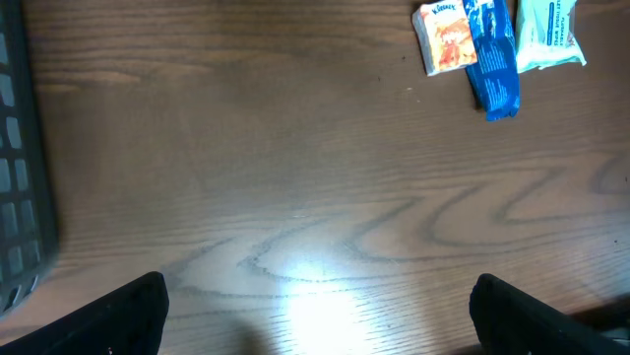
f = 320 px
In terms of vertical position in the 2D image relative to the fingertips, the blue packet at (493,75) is further up.
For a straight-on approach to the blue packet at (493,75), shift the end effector 19.6cm to the right and 2.0cm up.
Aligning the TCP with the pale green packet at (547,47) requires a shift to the right.
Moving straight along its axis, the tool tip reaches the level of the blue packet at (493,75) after 29.8cm.
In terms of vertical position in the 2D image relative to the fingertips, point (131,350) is further down.
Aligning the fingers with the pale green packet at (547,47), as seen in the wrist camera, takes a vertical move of 4.7cm up.
